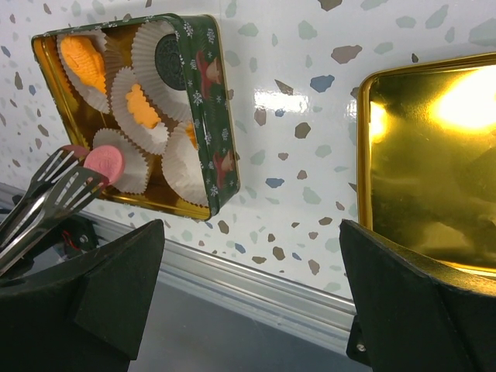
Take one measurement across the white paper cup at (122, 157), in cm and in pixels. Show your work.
Physical size ≈ 7.8 cm
Endpoints: (105, 128), (142, 192)
Size in pixels = sqrt((142 - 105)^2 + (192 - 128)^2) = 74 px
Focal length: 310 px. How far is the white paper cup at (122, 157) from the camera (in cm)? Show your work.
Depth = focal length * physical size / size in pixels = 310 * 7.8 / 74 = 32.7 cm
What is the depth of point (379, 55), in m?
0.207
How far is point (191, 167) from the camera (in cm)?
31.8
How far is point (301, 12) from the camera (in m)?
0.215
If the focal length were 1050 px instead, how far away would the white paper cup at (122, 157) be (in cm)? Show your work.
Depth = focal length * physical size / size in pixels = 1050 * 7.8 / 74 = 110.7 cm
